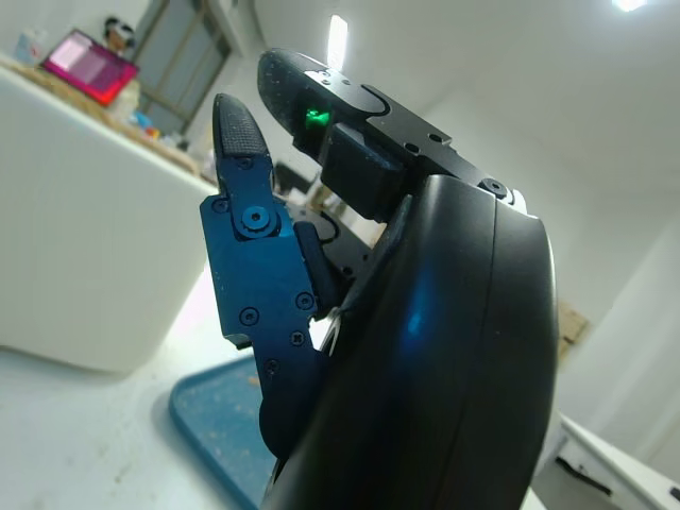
Give the depth of the point at (258, 206) relative to the camera.
(A) 15.7 cm (B) 8.2 cm
Answer: (B)
Give the depth of the point at (268, 421) relative to the camera.
(A) 3.4 cm (B) 6.9 cm
Answer: (B)
Give the depth of the point at (209, 415) relative to the camera.
(A) 25.2 cm (B) 14.8 cm (C) 42.8 cm
Answer: (A)
Give the depth of the point at (160, 453) relative to the camera.
(A) 40.6 cm (B) 5.4 cm (C) 10.6 cm (D) 20.8 cm
Answer: (D)
Give the depth of the point at (116, 326) relative to the camera.
(A) 23.4 cm (B) 8.8 cm (C) 14.4 cm (D) 38.2 cm
Answer: (A)
Give the depth of the point at (98, 165) relative to the camera.
(A) 31.5 cm (B) 19.4 cm (C) 51.2 cm
Answer: (B)
